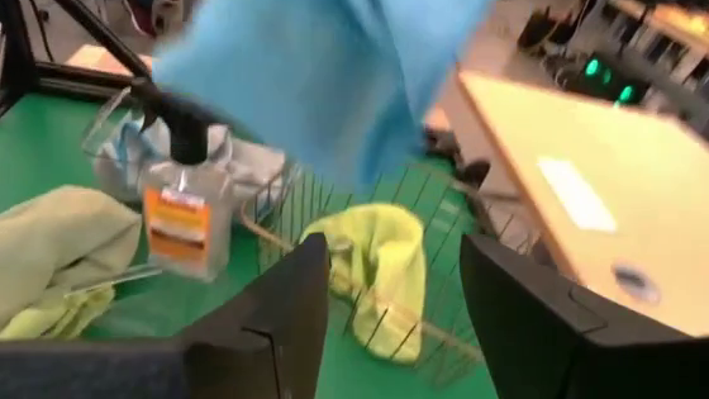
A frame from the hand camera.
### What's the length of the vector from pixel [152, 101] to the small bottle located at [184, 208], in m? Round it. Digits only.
0.10

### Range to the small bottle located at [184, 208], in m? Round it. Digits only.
0.39

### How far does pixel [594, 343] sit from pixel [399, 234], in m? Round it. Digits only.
0.42

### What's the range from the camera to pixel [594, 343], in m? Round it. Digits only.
0.06

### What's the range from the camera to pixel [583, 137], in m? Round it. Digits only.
1.00

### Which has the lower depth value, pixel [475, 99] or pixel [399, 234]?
pixel [399, 234]

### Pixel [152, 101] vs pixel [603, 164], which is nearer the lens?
pixel [152, 101]

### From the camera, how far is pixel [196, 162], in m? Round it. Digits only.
0.37

